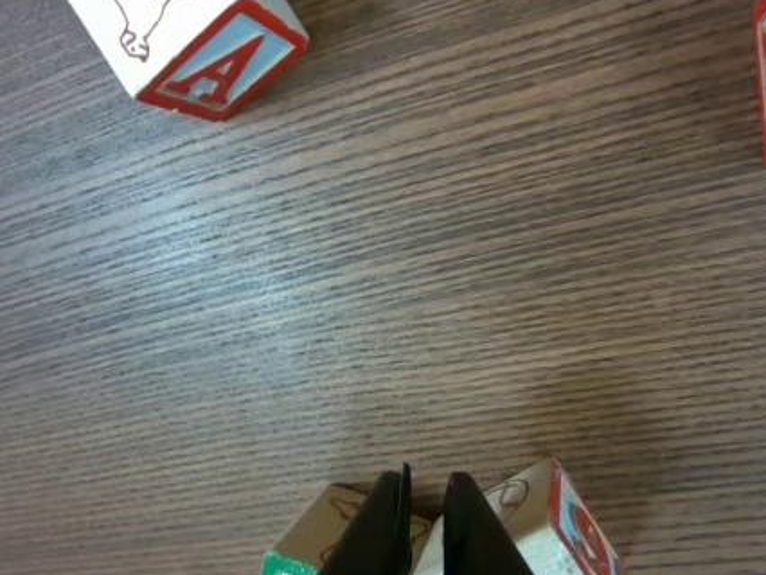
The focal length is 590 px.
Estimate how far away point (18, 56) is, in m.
0.149
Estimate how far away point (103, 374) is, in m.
0.154
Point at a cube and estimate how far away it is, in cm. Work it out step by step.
Pixel: (193, 26)
Edges: (96, 42), (306, 42)
Size in pixels = 306 - 96 = 210 px
Actual size ≈ 4.0 cm
Distance from the camera = focal length · actual size / size in pixels = 590 · 4.0 / 210 = 11.2 cm
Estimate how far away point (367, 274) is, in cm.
13.3
